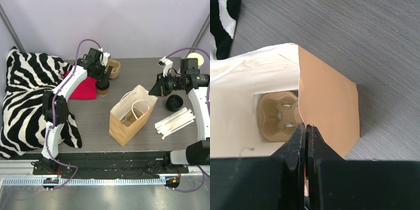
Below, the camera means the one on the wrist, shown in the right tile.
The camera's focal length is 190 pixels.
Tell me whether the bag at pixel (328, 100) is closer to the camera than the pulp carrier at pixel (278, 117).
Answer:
yep
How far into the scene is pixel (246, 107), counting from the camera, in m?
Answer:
Pixel (246, 107) sits about 0.347m away.
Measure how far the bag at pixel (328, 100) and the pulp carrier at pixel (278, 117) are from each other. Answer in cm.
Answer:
~22.4cm
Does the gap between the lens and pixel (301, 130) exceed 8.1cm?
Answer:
yep
